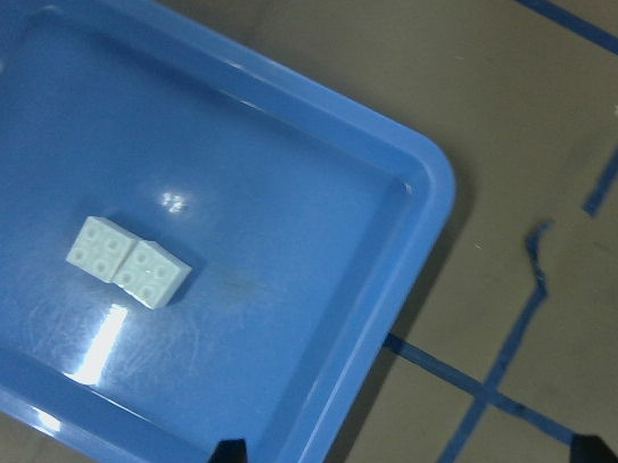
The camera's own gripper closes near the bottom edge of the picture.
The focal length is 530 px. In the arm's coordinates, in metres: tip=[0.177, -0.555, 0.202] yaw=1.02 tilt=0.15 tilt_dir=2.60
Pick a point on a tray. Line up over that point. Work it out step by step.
Tray: pixel (302, 204)
Where the gripper would land: (386, 355)
Error right in the picture ≈ -0.054 m
Error up in the picture ≈ 0.103 m
Picture right, in the arm's axes = (cos(yaw), sin(yaw)) = (cos(1.02), sin(1.02)) = (0.523, 0.852)
Picture up, in the arm's axes = (-sin(yaw), cos(yaw)) = (-0.852, 0.523)
Move = error right × picture right + error up × picture up = -0.054 × (0.523, 0.852) + 0.103 × (-0.852, 0.523) = (-0.116, 0.008) m
Goal = tip + move = (0.177, -0.555) + (-0.116, 0.008) = (0.061, -0.547) m
Distance to move = √((-0.116)² + 0.008²) = 0.116 m
Already lined up (within 0.02 m)? 0.116 ≥ 0.02, so no
